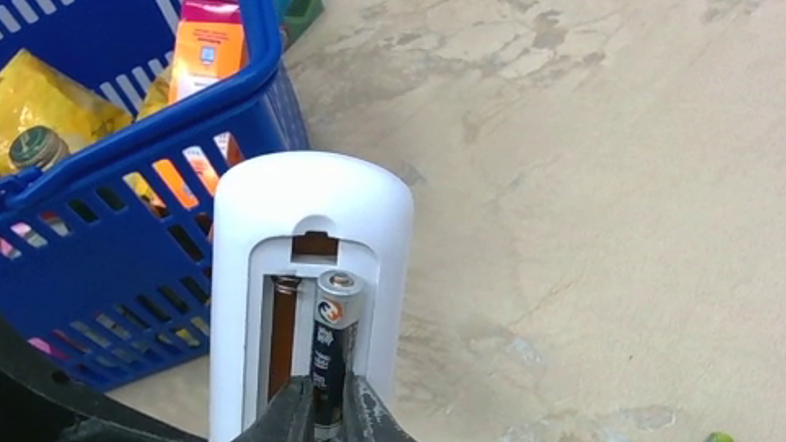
<question>So how long's the battery at <338, 287>?</question>
<answer>3.9 centimeters</answer>
<question>How far is the battery at <338, 287> from where the picture was taken?</question>
<answer>13.8 centimeters</answer>
